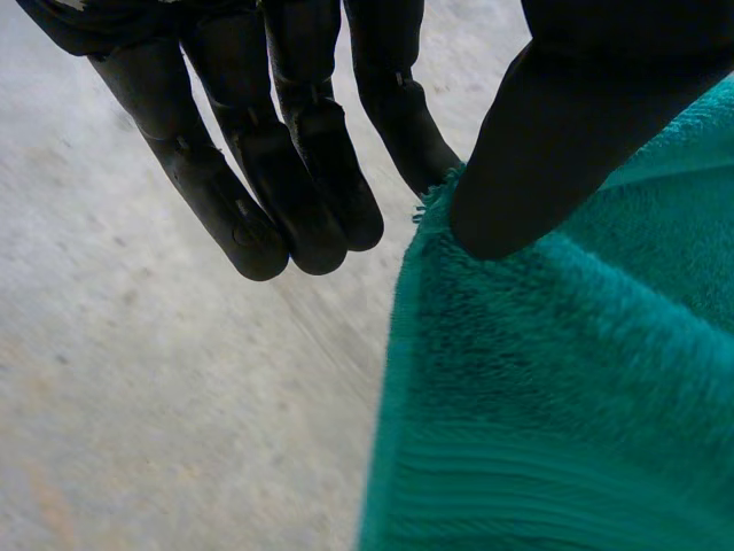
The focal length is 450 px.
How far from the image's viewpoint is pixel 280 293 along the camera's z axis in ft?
2.061

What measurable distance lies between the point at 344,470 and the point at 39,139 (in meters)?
0.653

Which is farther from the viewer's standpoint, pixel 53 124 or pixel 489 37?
pixel 489 37

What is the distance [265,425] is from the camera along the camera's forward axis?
55.3cm

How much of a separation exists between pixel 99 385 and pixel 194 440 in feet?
0.449

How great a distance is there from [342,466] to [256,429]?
11.4 centimetres

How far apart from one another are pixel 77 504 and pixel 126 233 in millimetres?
344

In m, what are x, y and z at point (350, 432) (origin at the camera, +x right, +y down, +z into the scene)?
(-0.022, 0.192, 0.564)

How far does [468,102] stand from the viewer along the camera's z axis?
2.800ft

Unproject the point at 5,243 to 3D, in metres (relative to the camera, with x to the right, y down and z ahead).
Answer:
(-0.485, -0.047, 0.596)

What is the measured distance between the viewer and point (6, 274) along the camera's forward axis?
22.85 inches

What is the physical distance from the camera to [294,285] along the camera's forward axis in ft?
2.095

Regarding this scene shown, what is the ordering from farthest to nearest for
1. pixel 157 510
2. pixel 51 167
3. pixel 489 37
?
pixel 489 37
pixel 51 167
pixel 157 510

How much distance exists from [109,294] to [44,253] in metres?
0.109

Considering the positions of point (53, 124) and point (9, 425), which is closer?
point (9, 425)

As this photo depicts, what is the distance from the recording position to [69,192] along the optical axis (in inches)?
25.38

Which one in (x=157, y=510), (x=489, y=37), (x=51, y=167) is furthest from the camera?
(x=489, y=37)

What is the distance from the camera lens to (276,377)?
1.903 ft

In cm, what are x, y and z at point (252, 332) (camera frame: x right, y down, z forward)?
(-15.3, 7.0, 59.8)

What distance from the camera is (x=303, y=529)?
20.09 inches

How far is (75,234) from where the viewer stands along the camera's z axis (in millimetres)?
620

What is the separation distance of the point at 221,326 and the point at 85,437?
0.199 m
